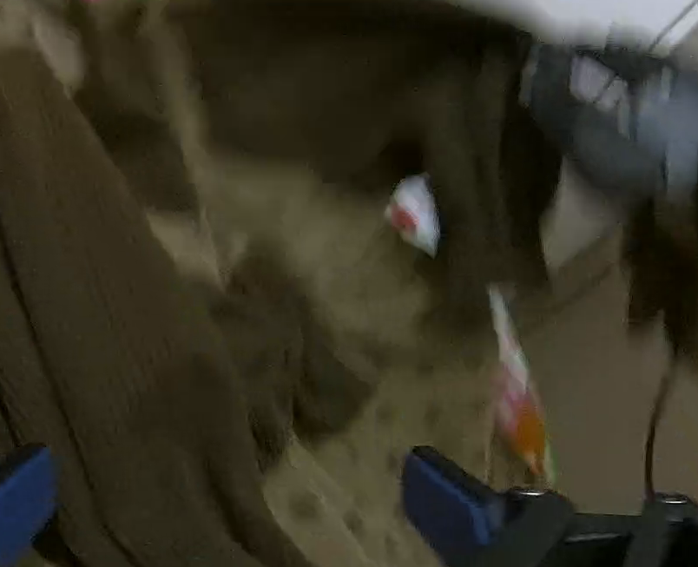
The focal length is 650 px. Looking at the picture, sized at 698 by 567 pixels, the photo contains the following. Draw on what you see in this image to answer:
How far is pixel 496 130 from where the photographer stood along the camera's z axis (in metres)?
0.296

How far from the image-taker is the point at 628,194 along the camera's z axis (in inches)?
10.14

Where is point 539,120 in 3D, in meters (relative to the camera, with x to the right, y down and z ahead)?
(0.090, -0.074, 0.282)

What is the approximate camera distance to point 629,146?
26.3cm

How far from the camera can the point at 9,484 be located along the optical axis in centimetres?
10.4

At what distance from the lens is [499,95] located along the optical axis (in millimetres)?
298

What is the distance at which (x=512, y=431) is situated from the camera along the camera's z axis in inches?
16.32

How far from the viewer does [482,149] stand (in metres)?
0.298

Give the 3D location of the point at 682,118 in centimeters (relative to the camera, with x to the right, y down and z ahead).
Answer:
(15.8, -7.5, 26.5)

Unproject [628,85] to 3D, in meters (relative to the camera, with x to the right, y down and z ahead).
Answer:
(0.140, -0.095, 0.285)

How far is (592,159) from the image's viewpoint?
10.28 inches

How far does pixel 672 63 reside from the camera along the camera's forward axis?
291 millimetres

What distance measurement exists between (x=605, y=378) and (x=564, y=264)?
221mm
